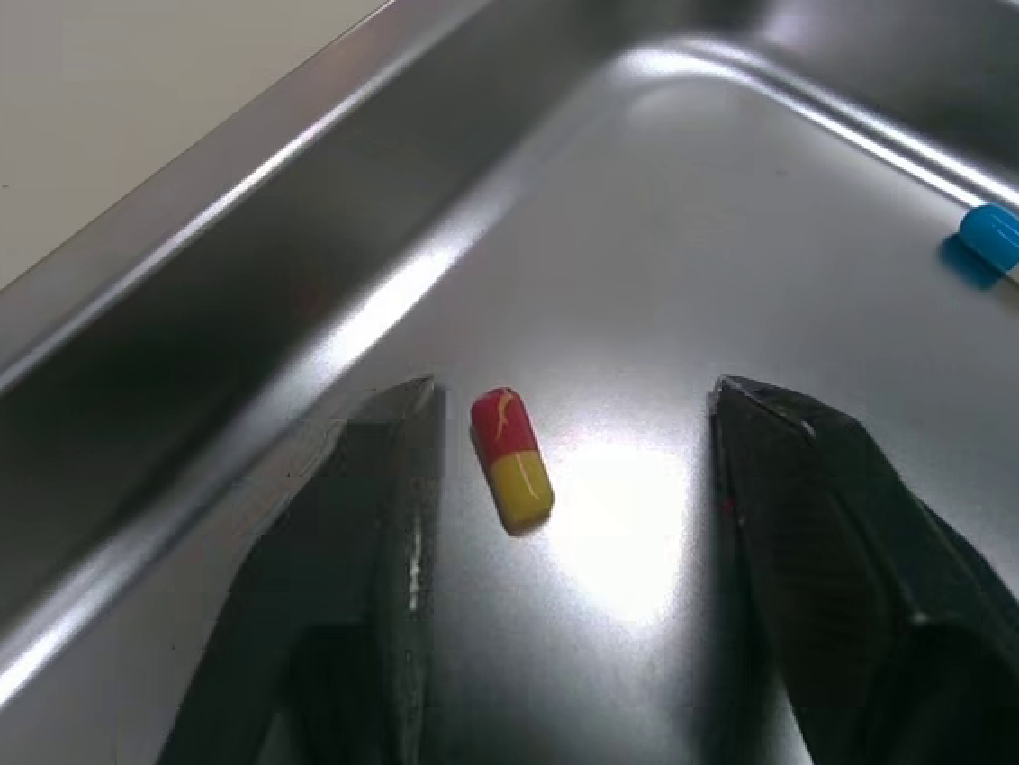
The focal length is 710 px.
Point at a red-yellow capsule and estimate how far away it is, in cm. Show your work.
Pixel: (510, 454)
Edge pixels: (490, 391), (533, 524)
Size in the image = √((533 − 490)² + (524 − 391)²) = 140 px
Actual size ≈ 1.9 cm
Depth = focal length × actual size ÷ size in the image = 710 × 1.9 ÷ 140 = 9.6 cm
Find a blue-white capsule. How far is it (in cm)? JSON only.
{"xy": [998, 234], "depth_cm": 10.8}
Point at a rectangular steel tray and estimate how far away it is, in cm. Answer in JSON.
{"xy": [658, 148], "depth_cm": 13.0}
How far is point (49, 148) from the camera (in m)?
0.137
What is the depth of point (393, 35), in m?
0.107
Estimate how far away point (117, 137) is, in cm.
13.7
